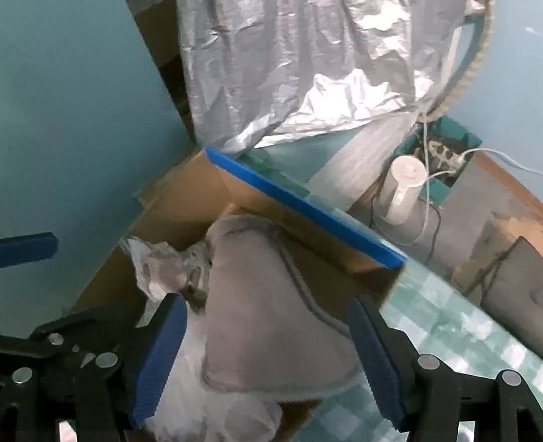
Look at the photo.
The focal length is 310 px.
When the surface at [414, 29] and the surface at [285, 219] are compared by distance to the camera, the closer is the surface at [285, 219].
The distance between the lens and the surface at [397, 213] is 0.983 m.
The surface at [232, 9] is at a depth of 0.265 m.
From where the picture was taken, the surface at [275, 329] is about 0.188 m away.
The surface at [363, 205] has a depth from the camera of 1.137 m.
